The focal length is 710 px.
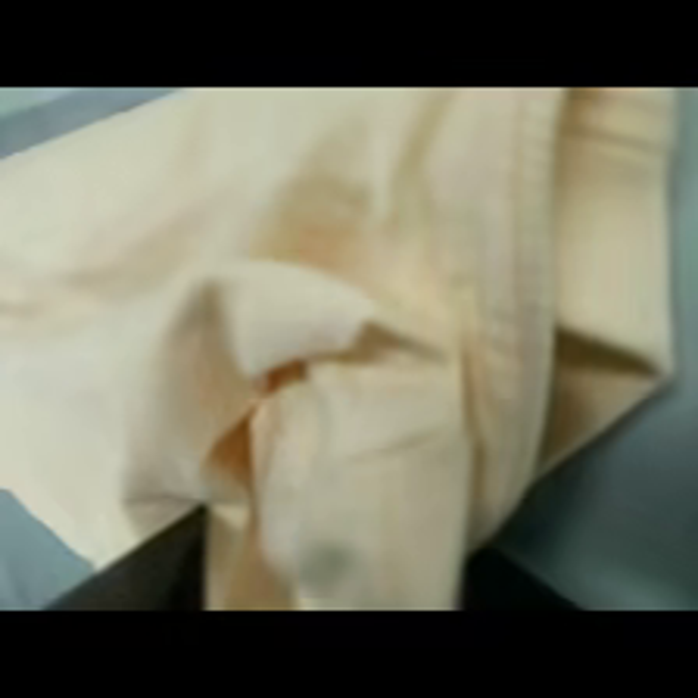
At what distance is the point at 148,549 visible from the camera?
0.159 meters
